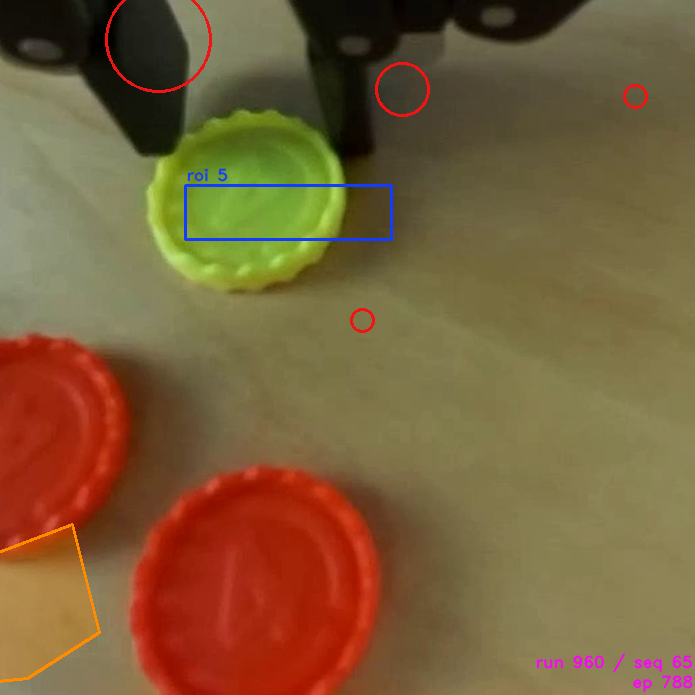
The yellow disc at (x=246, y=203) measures 0.03 m across.
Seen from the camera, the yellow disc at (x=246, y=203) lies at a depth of 0.16 m.
